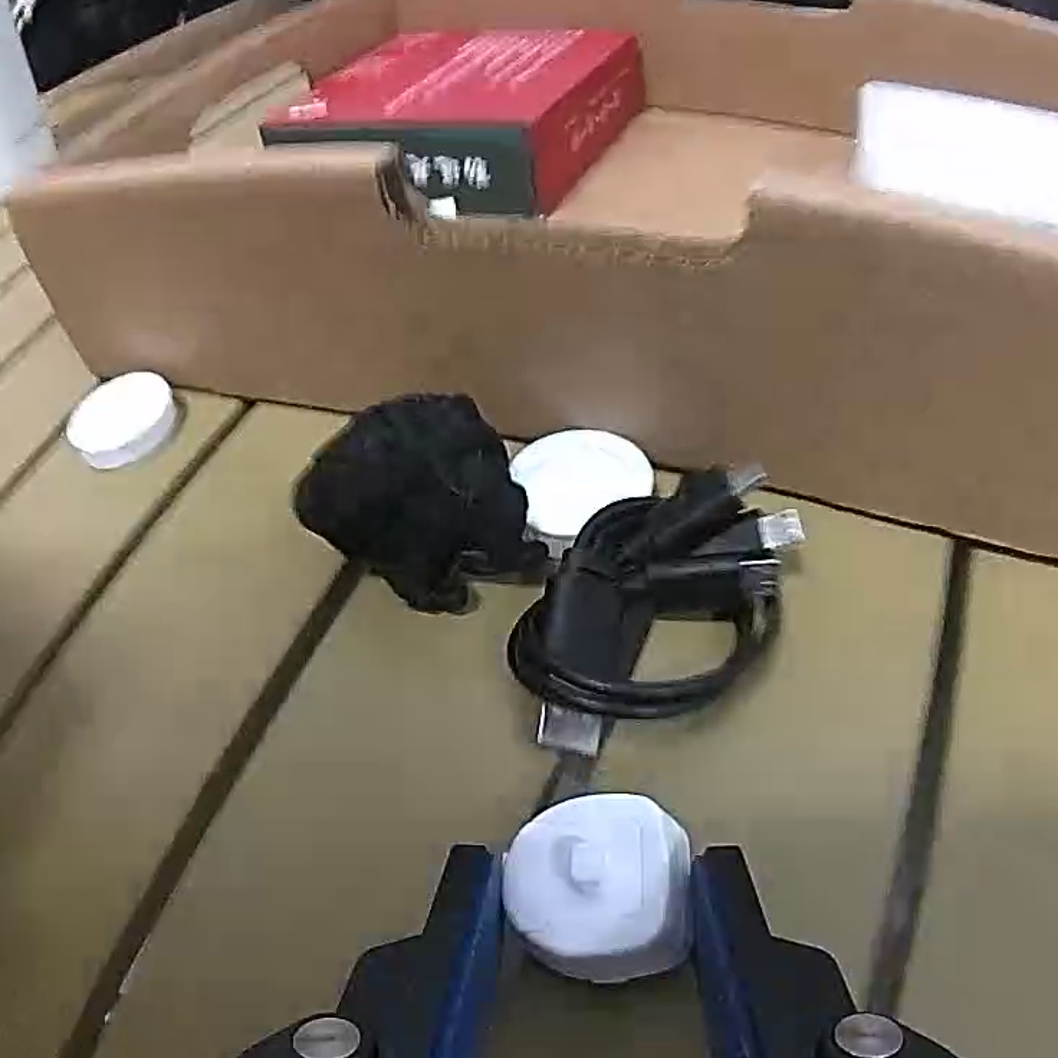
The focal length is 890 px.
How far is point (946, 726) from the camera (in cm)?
15.2
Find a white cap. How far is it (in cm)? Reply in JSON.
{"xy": [124, 420], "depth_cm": 20.1}
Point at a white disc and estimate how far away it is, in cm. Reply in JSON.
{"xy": [584, 485], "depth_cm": 17.1}
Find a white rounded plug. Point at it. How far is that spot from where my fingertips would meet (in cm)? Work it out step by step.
Where the fingertips would meet: at (602, 888), depth ≈ 12.9 cm
White rounded plug: at (598, 884), depth ≈ 11.8 cm
Ahead = object depth - fingertip depth = 11.8 - 12.9 = -1.1 cm
Right of the fingertips ≈ -0.1 cm
Down from the fingertips ≈ -0.4 cm
Total distance = √(ahead² + right² + down²) = √((-1.1)² + (-0.1)² + (-0.4)²) = 1.2 cm
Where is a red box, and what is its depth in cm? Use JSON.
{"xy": [483, 101], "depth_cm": 23.9}
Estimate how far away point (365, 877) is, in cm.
14.0
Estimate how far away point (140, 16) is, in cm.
48.8
